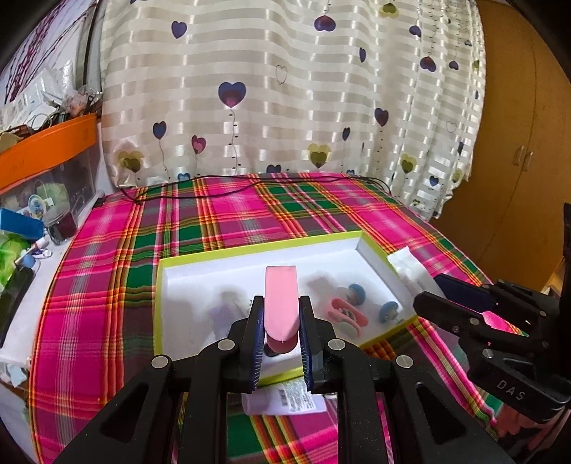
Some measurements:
Comparing pixel x=250, y=70 and pixel x=352, y=241, the smaller distance from the camera belongs to pixel x=352, y=241.
Pixel x=172, y=345 has a depth from the camera of 0.182 m.
Between pixel x=408, y=311 and pixel x=233, y=64, the one more in the foreground is pixel x=408, y=311.
Pixel x=250, y=70 lies at a distance from pixel x=152, y=328 of about 0.537 m.
Looking through the camera, pixel x=152, y=328 is about 0.194 m away.
Along the camera's viewing axis, pixel x=425, y=200 is 0.875 m out.
